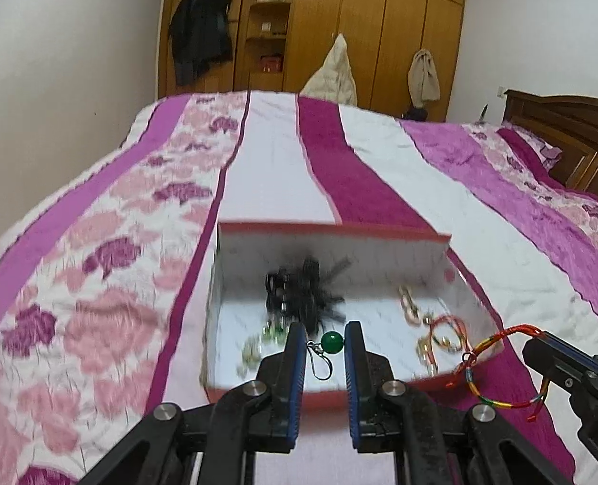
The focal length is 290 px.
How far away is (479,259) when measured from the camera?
0.421 metres

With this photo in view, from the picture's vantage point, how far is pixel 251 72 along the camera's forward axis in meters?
2.561

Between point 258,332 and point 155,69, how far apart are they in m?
3.298

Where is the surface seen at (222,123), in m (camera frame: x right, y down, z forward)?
(-0.282, -0.436, 0.981)

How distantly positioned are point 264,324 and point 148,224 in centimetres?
26.3

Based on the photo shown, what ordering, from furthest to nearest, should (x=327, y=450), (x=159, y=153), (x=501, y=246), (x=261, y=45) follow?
(x=261, y=45), (x=159, y=153), (x=501, y=246), (x=327, y=450)

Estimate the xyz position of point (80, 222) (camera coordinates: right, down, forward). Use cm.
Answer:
(-39.1, -4.2, 41.6)

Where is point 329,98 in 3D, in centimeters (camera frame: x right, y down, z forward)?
(23.7, -120.6, 222.2)

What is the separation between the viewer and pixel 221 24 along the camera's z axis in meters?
2.211

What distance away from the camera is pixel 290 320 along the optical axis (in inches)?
11.42

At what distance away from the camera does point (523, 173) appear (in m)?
1.066

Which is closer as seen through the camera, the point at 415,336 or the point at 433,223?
the point at 415,336

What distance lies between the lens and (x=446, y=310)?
12.78 inches

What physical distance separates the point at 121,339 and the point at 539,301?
0.563 meters

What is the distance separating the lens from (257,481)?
15.5 centimetres

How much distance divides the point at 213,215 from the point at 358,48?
7.910 feet

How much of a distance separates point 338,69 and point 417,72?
742 millimetres

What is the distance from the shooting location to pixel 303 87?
90.28 inches

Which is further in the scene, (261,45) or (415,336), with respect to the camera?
(261,45)

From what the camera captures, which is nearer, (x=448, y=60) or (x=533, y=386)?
(x=533, y=386)

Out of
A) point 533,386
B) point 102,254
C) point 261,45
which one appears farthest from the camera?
point 261,45

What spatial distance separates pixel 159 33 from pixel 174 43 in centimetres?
27.3

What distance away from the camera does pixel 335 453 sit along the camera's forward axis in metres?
0.179
